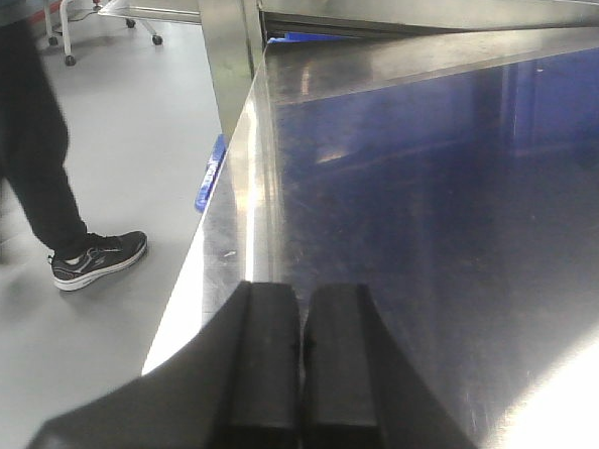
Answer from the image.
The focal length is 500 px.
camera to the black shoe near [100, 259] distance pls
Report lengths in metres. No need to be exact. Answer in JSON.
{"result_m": 1.47}
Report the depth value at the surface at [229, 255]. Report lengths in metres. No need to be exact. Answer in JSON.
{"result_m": 0.28}
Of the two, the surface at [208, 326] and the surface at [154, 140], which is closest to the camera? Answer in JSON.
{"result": "surface at [208, 326]"}
